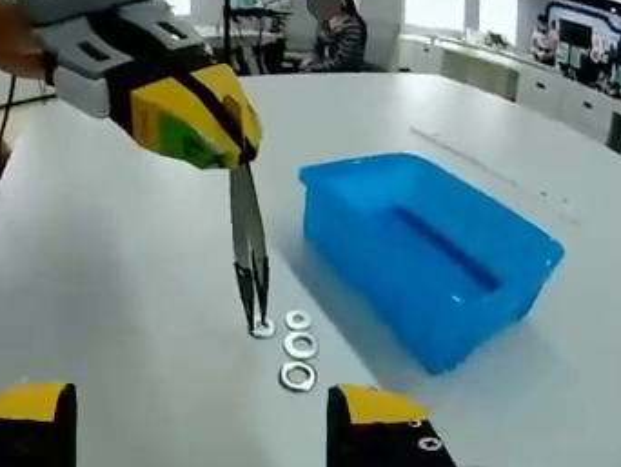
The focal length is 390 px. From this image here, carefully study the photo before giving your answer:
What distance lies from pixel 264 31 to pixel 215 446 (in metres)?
2.483

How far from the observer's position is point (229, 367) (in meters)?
0.186

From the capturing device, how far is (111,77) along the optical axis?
0.441ft

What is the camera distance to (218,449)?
145 mm

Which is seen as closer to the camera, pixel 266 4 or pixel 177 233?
pixel 177 233

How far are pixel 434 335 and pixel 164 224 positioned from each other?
0.712ft

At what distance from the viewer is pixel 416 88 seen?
903mm

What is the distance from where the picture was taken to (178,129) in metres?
0.134

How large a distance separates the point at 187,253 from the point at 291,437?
0.505 ft

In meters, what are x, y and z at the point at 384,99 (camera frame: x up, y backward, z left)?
(0.264, -0.738, -0.159)

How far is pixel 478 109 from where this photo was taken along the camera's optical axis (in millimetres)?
779

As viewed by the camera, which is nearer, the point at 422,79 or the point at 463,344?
the point at 463,344

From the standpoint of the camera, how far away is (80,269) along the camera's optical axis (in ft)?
0.748

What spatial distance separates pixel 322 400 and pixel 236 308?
0.079m

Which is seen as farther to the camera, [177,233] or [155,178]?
[155,178]

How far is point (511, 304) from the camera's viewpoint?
0.196 m

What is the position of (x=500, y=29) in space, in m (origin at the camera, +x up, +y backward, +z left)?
(3.291, -5.381, -3.522)

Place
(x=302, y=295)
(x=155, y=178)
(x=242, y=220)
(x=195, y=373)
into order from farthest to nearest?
(x=155, y=178)
(x=302, y=295)
(x=195, y=373)
(x=242, y=220)

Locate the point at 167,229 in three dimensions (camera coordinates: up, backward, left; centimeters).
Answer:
(0.2, -28.3, 11.0)

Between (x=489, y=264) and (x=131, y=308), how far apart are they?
25.2cm

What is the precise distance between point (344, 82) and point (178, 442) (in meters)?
0.846

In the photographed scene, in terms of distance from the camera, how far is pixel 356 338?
213mm

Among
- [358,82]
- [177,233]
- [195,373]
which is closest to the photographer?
[195,373]
